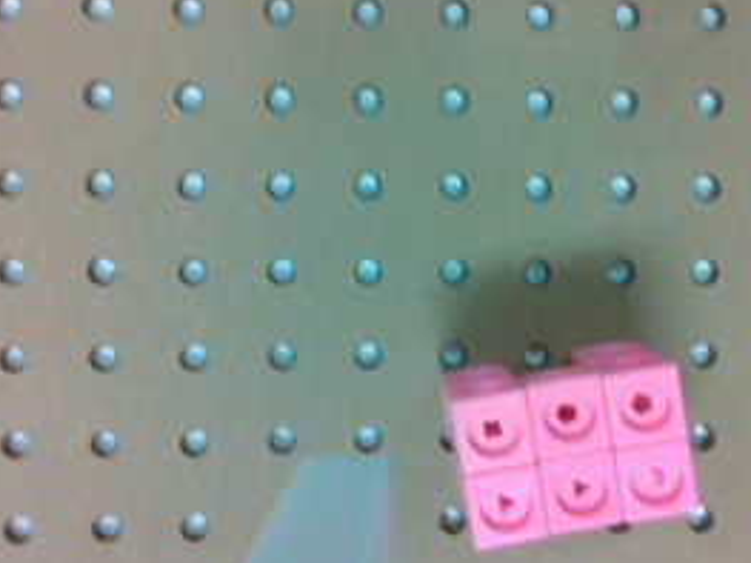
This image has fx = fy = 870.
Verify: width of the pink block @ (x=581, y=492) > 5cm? No
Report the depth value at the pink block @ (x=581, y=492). I'd say 225mm.
